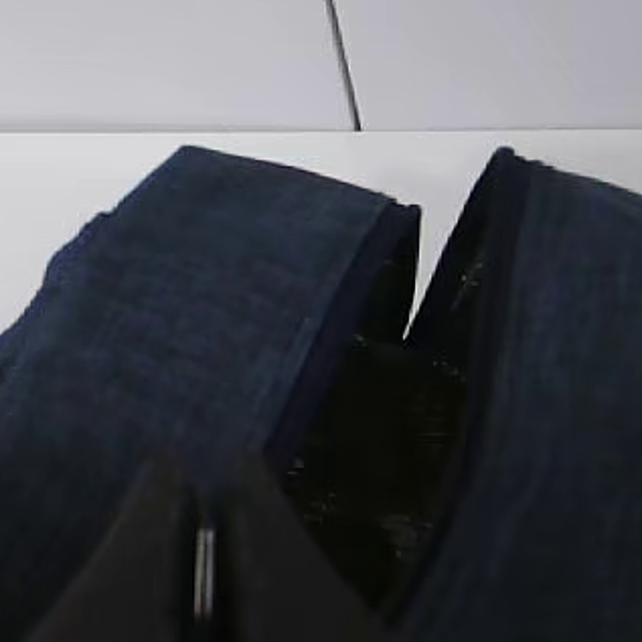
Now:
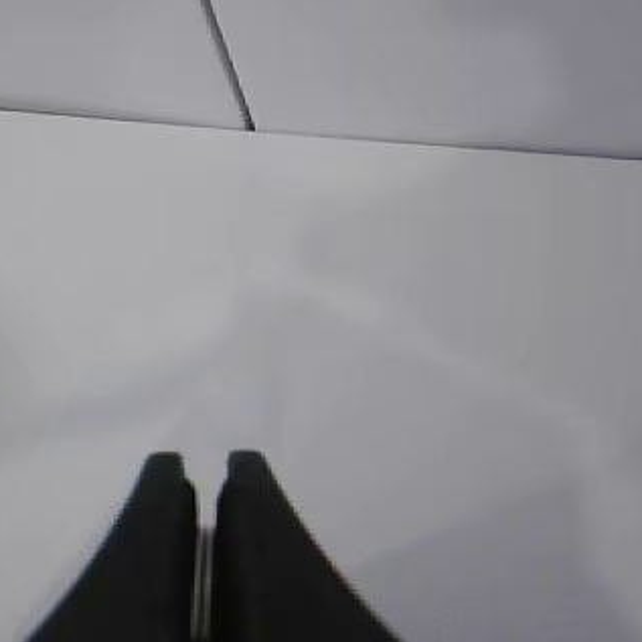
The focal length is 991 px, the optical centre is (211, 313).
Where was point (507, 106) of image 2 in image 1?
[567, 84]
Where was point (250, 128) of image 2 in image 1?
[357, 129]
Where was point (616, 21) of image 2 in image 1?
out of view
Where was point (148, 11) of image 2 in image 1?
[289, 27]
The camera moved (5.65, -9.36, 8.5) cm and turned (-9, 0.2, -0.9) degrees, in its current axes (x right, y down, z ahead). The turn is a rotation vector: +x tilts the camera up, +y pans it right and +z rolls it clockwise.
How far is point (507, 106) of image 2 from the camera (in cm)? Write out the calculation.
Match in image 1: (567, 84)
Lens distortion: small
With the camera's turn undone = (567, 84) rotated by (9, -0.2, 0.9) degrees = (586, -81)
Shift in y = -81 − 106 = -187 px
Pixels from centre = -81 − 313 = -394 px
Depth = (focal length × move down − pixels from centre × move ahead) / shift = (991 × (-9.36) − (-394) × 8.5) / (-187) = (-9275.76 − (-3349)) / (-187) = -5926.76 / (-187) = 31.7 cm
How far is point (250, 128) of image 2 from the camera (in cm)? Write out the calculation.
Match in image 1: (357, 129)
Lens distortion: small
With the camera's turn undone = (357, 129) rotated by (9, -0.2, 0.9) degrees = (364, -36)
Shift in y = -36 − 128 = -164 px
Pixels from centre = -36 − 313 = -349 px
Depth = (focal length × move down − pixels from centre × move ahead) / shift = (991 × (-9.36) − (-349) × 8.5) / (-164) = (-9275.76 − (-2966.5)) / (-164) = -6309.26 / (-164) = 38.5 cm
